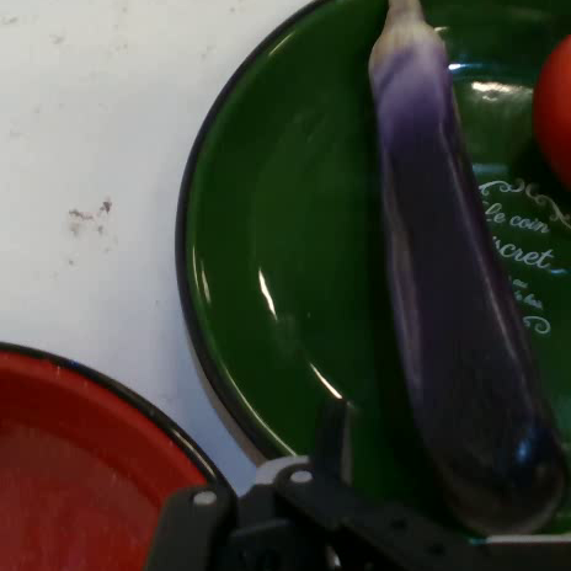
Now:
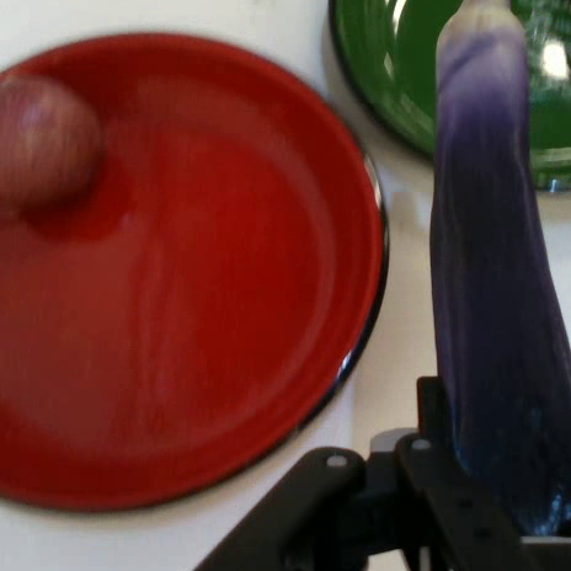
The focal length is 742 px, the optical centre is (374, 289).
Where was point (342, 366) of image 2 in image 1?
out of view
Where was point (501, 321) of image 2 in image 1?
moved
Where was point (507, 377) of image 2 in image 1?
moved
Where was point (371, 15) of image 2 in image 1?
[243, 244]
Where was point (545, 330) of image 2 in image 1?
moved
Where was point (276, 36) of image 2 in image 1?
[109, 283]
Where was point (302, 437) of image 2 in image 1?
out of view
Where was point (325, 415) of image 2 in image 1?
out of view
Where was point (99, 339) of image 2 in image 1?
out of view
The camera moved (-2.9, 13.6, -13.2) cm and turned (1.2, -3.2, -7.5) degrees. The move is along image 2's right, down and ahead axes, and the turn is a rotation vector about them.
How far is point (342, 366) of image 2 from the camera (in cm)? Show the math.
In image 1: out of view, so can't triangulate
Estimated depth ~ 32.6 cm
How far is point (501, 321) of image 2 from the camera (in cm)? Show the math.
In image 1: it moved, so can't triangulate
Estimated depth ~ 16.4 cm
